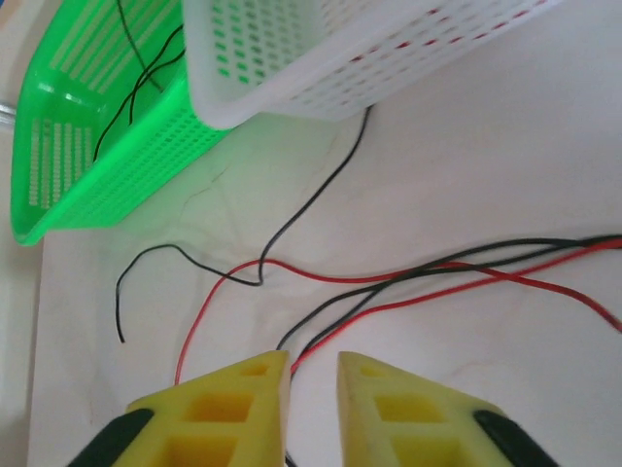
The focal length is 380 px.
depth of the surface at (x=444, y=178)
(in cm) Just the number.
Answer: 23.2
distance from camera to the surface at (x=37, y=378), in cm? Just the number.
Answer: 57.6
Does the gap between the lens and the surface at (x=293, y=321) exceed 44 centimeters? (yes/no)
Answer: no
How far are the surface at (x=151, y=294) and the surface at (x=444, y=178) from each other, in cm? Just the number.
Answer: 32.8
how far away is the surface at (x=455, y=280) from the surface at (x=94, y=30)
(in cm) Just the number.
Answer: 49.9
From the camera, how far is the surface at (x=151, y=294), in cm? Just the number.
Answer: 41.4
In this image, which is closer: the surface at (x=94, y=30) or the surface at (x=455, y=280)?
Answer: surface at (x=455, y=280)
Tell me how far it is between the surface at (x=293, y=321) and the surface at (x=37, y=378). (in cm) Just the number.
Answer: 51.8
